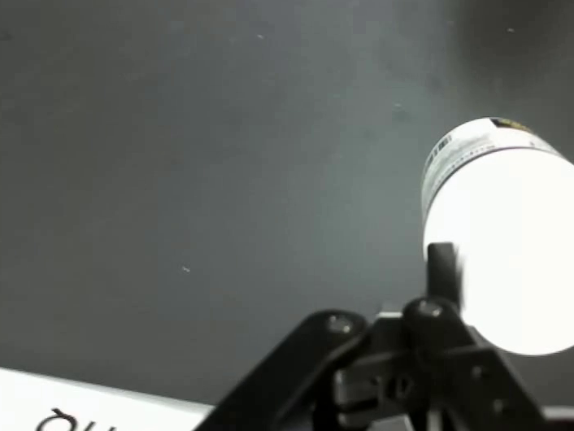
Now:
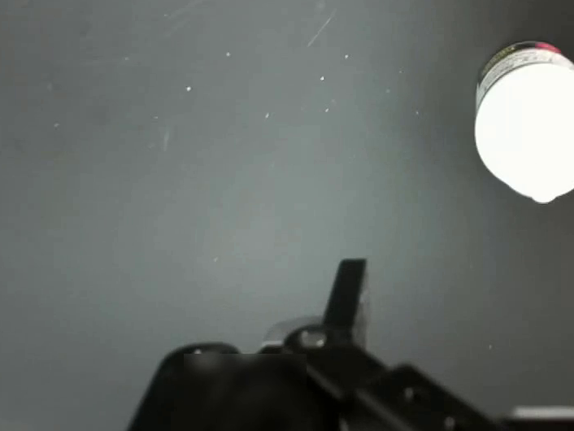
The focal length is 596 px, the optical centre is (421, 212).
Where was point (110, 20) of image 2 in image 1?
out of view
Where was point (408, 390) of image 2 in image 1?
on the gripper
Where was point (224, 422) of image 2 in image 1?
on the gripper
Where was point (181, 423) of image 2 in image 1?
on the gripper
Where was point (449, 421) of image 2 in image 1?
on the gripper
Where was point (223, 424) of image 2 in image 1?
on the gripper
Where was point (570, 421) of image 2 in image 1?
on the gripper
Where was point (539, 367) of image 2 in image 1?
out of view
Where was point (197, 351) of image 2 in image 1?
on the gripper
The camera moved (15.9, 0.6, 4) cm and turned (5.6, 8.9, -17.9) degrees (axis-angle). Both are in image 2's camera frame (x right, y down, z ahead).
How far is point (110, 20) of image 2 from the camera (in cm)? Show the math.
Match in image 1: out of view, so can't triangulate
Depth by eye: about 32.5 cm
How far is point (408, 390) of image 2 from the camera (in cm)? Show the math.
Match in image 1: it moves with the camera, so can't triangulate
Depth by eye: about 9.3 cm
